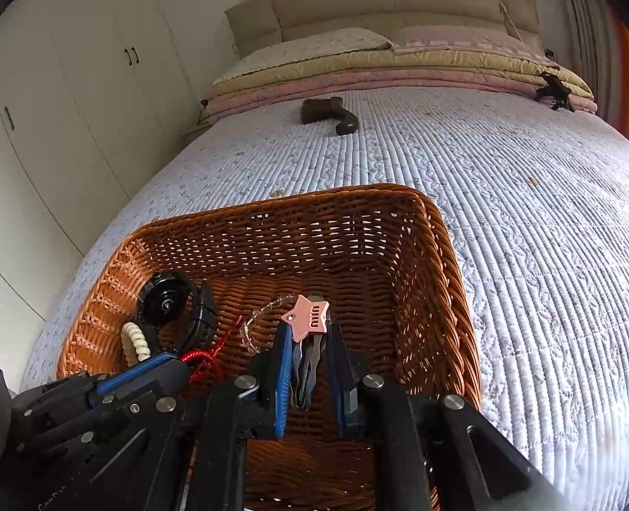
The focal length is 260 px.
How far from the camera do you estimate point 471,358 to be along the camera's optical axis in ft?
0.277

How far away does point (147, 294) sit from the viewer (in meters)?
0.161

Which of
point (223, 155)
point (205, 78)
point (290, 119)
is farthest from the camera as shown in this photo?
point (205, 78)

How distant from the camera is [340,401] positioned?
0.235 feet

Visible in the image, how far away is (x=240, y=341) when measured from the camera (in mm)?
174

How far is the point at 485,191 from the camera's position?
0.829ft

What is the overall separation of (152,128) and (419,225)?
5.372 feet

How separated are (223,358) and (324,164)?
0.297 metres

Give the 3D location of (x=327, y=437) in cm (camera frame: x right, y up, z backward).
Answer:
(0.8, -10.1, -12.2)

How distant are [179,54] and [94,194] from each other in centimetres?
120.1

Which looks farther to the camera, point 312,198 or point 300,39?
point 300,39

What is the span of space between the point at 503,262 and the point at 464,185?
0.407 feet

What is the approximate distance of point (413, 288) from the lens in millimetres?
144

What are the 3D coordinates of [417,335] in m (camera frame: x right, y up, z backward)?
(0.054, -0.041, -0.127)

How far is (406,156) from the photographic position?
340mm

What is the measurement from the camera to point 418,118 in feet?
1.507

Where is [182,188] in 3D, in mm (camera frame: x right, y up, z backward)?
(-251, 130, -448)

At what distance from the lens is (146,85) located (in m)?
1.090

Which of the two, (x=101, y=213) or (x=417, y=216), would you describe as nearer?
(x=417, y=216)

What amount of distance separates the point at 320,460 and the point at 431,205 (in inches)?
6.42

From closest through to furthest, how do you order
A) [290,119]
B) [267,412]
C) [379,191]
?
[267,412]
[379,191]
[290,119]

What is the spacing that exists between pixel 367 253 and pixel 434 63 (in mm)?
908
